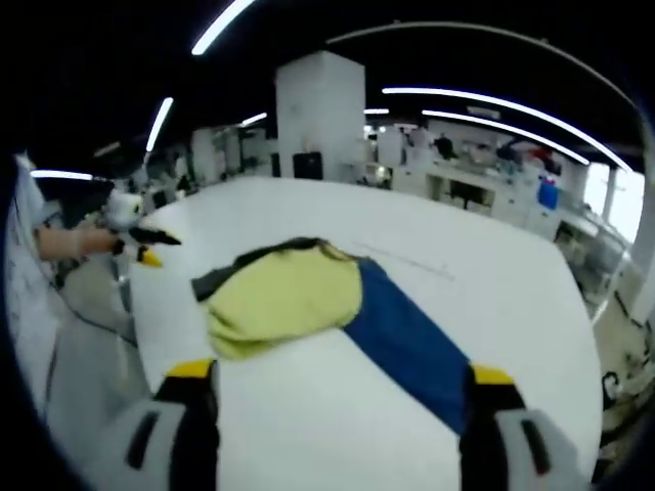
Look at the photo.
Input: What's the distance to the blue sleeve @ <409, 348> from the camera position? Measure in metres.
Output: Approx. 0.290 metres.
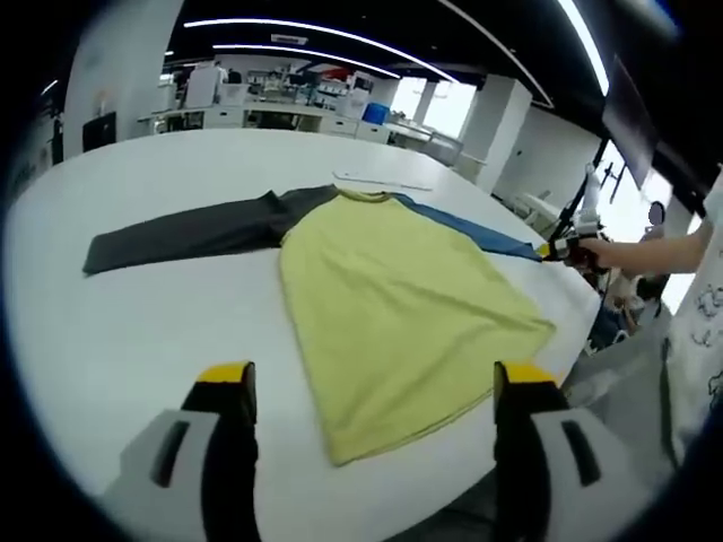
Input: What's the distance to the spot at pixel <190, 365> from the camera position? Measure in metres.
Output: Approx. 0.138 metres.
